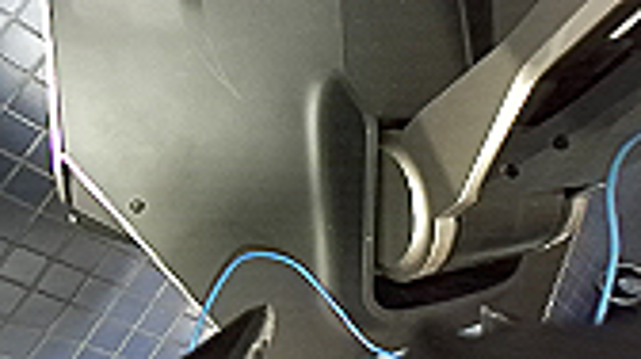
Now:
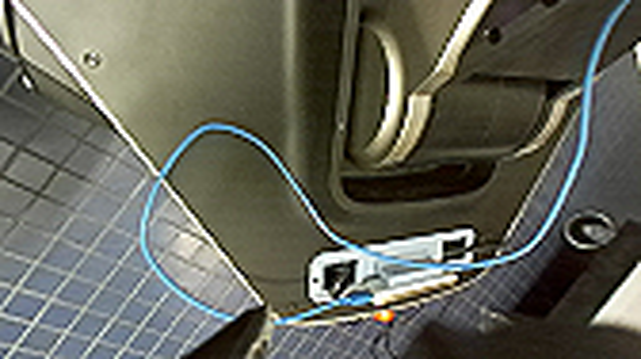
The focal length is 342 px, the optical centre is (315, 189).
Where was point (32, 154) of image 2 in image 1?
[66, 265]
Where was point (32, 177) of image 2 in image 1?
[63, 286]
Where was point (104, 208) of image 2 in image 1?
[130, 310]
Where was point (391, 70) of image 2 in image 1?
[414, 192]
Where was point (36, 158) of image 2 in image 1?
[70, 268]
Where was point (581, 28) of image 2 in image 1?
[592, 153]
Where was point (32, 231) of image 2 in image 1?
[60, 340]
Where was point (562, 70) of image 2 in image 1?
[579, 180]
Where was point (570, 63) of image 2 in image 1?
[585, 174]
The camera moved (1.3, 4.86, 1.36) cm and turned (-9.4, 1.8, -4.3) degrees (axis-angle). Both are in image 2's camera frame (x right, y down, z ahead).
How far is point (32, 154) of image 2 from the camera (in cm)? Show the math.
Same point in image 1: (66, 265)
Lens distortion: small
Corrected for the turn = (66, 265) rotated by (9.4, -1.8, 4.3) degrees = (51, 190)
Disparity in y = 190 − 154 = 36 px
Pixels from centre = 190 − 189 = 1 px
Depth = (focal length × move down − pixels from centre × move ahead) / disparity = (342 × 4.86 − 1 × 1.36) / 36 = (1662.12 − 1.36) / 36 = 1660.76 / 36 = 46.1 cm
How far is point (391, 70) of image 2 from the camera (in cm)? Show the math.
Same point in image 1: (414, 192)
Lens distortion: small
Corrected for the turn = (414, 192) rotated by (9.4, -1.8, 4.3) degrees = (405, 143)
Disparity in y = 143 − 70 = 73 px
Pixels from centre = 143 − 189 = -46 px
Depth = (focal length × move down − pixels from centre × move ahead) / disparity = (342 × 4.86 − (-46) × 1.36) / 73 = (1662.12 − (-62.56)) / 73 = 1724.68 / 73 = 23.6 cm
